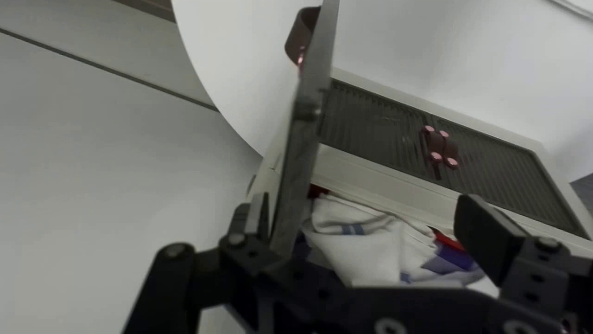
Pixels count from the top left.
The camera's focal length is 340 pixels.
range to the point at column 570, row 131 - 23.7 in.
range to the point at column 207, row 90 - 27.2 in.
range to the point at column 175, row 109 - 37.5 in.
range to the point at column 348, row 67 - 24.2 in.
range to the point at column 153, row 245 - 25.1 in.
